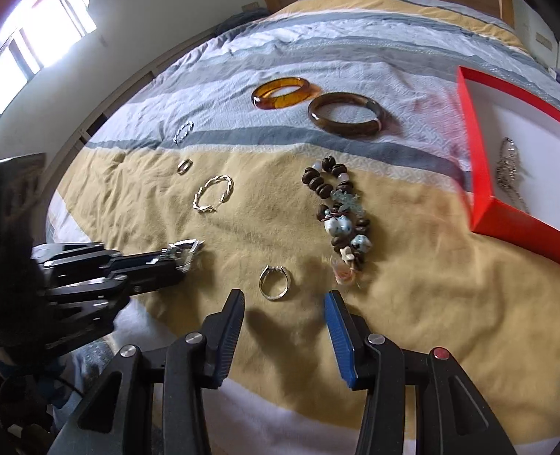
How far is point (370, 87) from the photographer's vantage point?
0.21 metres

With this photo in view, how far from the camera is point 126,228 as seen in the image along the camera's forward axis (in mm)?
207

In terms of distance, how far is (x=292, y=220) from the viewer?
14.7 cm

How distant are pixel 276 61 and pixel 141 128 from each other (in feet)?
0.98

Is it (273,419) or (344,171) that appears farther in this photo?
(344,171)

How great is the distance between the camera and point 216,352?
7.0cm

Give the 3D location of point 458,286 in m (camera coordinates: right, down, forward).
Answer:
(0.101, 0.032, 0.096)

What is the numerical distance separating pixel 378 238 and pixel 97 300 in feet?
0.56

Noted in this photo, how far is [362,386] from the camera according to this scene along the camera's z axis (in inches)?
2.33

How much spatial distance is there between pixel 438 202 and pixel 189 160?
24.2cm

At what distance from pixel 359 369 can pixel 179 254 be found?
5.51 inches

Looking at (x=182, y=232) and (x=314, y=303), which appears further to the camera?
(x=182, y=232)

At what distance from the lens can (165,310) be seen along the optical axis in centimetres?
14.2

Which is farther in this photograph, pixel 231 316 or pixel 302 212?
pixel 302 212

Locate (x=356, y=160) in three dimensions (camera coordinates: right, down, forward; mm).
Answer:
(58, -51, 160)

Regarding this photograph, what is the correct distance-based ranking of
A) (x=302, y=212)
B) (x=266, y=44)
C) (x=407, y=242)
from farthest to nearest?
(x=266, y=44) → (x=302, y=212) → (x=407, y=242)

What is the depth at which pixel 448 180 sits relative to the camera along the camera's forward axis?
0.426 ft

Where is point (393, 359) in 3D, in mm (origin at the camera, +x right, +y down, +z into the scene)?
(39, 45, 60)

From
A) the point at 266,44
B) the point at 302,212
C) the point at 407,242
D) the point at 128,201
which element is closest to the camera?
the point at 407,242

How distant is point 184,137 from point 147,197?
10.6cm

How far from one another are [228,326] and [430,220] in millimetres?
131

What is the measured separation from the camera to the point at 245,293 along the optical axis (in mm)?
131

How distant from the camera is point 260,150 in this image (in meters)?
0.20
